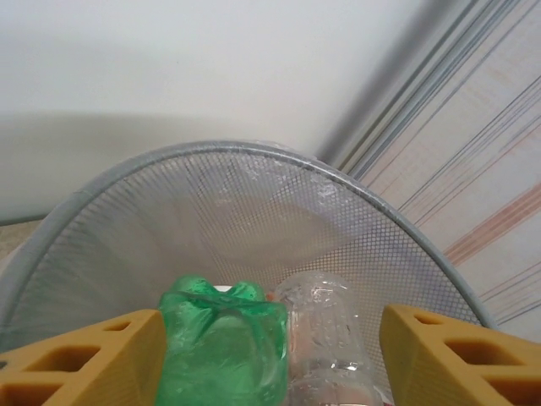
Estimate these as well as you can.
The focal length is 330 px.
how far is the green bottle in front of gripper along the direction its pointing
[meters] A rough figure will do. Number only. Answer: 0.01
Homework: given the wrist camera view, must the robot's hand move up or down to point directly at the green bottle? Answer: down
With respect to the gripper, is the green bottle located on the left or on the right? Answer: left
